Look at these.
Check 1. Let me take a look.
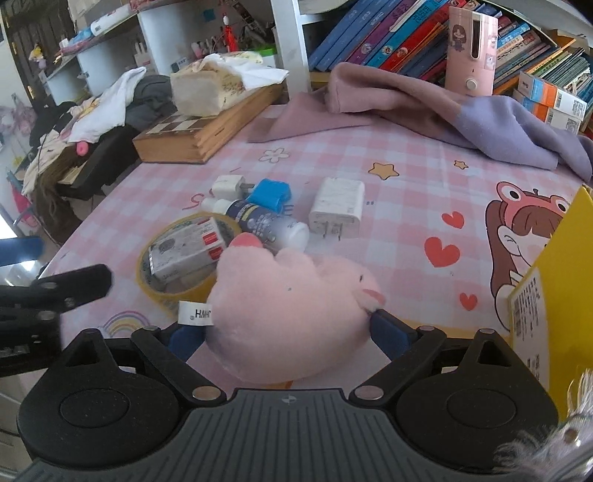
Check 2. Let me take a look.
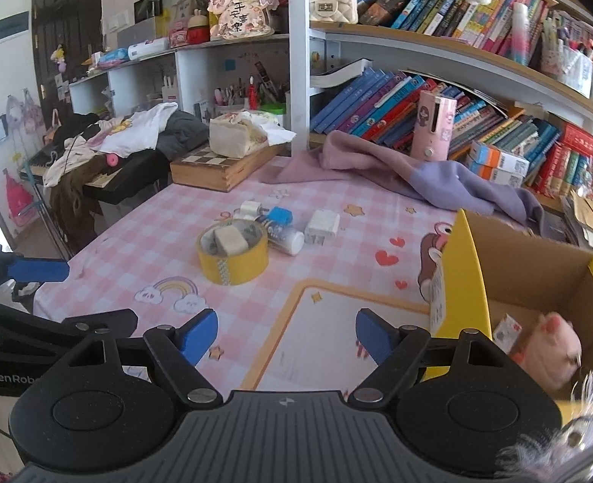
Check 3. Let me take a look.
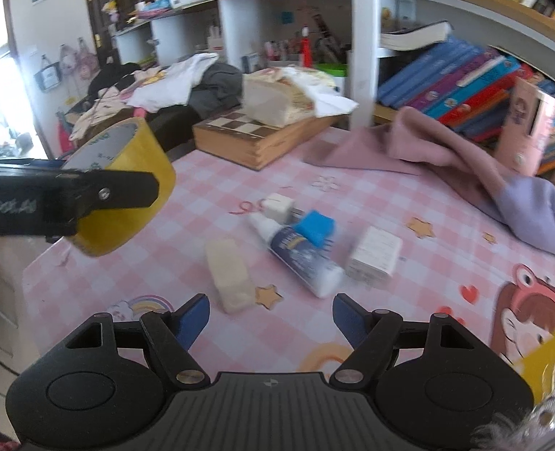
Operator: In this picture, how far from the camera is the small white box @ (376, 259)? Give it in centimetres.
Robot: roughly 23.4 cm
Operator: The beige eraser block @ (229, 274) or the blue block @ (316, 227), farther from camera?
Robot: the blue block
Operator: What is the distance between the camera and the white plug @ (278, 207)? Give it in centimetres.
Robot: roughly 29.3 cm
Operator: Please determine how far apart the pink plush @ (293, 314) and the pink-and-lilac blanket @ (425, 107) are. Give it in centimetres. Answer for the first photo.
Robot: roughly 35.4 cm
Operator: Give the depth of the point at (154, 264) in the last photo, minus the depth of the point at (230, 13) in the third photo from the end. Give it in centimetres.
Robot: -30.7 cm
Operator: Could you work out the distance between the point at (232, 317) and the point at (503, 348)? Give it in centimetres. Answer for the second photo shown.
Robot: roughly 31.6 cm
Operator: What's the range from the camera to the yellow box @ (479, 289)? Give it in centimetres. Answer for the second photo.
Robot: roughly 17.9 cm
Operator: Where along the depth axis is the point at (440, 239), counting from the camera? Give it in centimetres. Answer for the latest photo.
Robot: roughly 28.2 cm
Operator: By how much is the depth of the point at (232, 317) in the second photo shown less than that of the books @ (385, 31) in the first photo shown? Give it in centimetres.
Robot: 6.0 cm
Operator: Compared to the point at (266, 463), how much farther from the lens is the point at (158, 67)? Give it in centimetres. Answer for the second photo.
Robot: roughly 91.8 cm
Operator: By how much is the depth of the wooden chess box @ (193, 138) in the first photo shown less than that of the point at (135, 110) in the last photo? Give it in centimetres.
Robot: 21.7 cm
